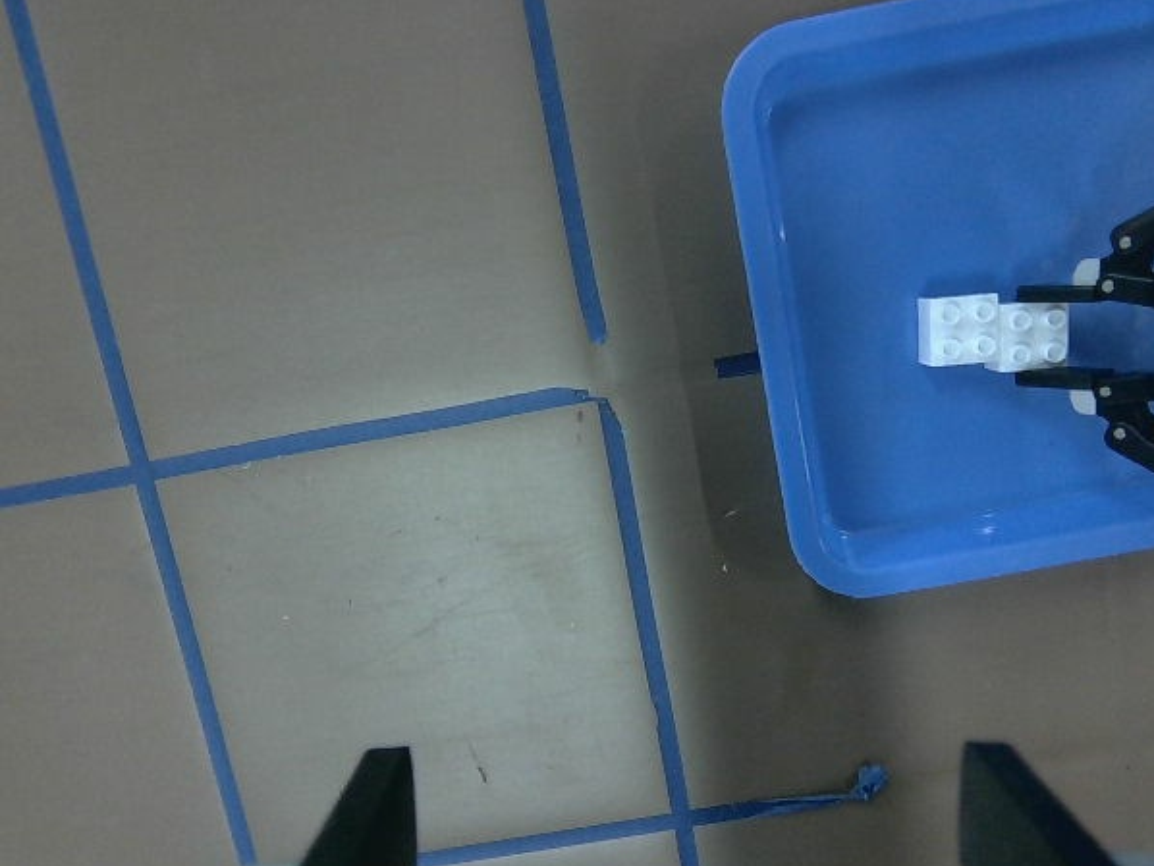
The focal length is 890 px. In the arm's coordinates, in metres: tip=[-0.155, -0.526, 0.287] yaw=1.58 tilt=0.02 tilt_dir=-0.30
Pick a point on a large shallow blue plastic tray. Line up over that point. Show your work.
Large shallow blue plastic tray: at (954, 141)
Spot straight below the gripper: (654, 471)
Error right in the picture ≈ 0.143 m
Error up in the picture ≈ 0.157 m
Picture right, in the arm's axes = (cos(yaw), sin(yaw)) = (cos(1.58), sin(1.58)) = (-0.009, 1.000)
Picture up, in the arm's axes = (-sin(yaw), cos(yaw)) = (-1.000, -0.009)
Move = error right · picture right + error up · picture up = 0.143 · (-0.009, 1.000) + 0.157 · (-1.000, -0.009) = (-0.158, 0.142) m
New position = tip + move = (-0.155, -0.526) + (-0.158, 0.142) = (-0.313, -0.384) m
Distance to move = √((-0.158)² + 0.142²) = 0.212 m
Lined up before the move (within 0.02 m)? 0.212 ≥ 0.02, so no
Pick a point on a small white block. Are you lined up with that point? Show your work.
Small white block: at (958, 324)
Spot straight below the gripper: (654, 471)
Error right in the picture ≈ 0.143 m
Error up in the picture ≈ 0.071 m
Picture right, in the arm's axes = (cos(yaw), sin(yaw)) = (cos(1.58), sin(1.58)) = (-0.009, 1.000)
Picture up, in the arm's axes = (-sin(yaw), cos(yaw)) = (-1.000, -0.009)
Move = error right · picture right + error up · picture up = 0.143 · (-0.009, 1.000) + 0.071 · (-1.000, -0.009) = (-0.072, 0.142) m
New position = tip + move = (-0.155, -0.526) + (-0.072, 0.142) = (-0.227, -0.384) m
Distance to move = √((-0.072)² + 0.142²) = 0.159 m
Lined up (within 0.02 m)? 0.159 ≥ 0.02, so no
